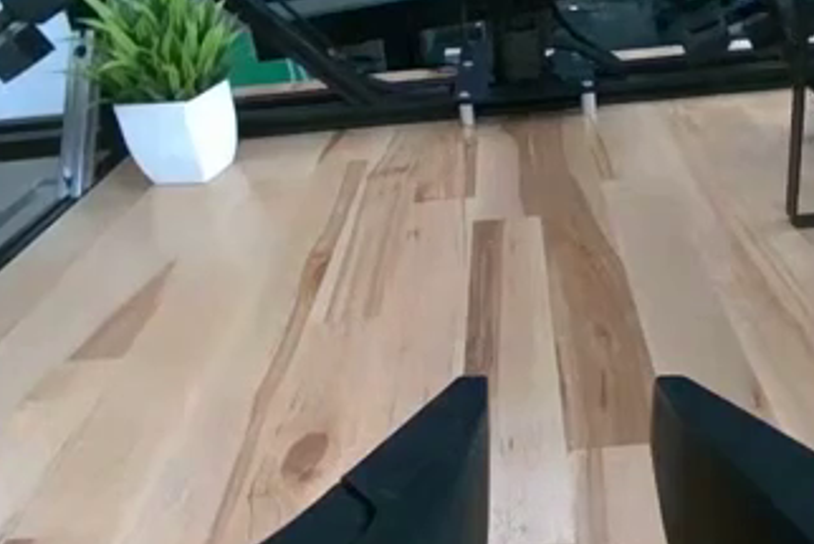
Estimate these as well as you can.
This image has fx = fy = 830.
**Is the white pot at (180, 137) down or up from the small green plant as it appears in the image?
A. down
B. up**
A

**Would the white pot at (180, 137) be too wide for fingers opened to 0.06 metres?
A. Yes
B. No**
A

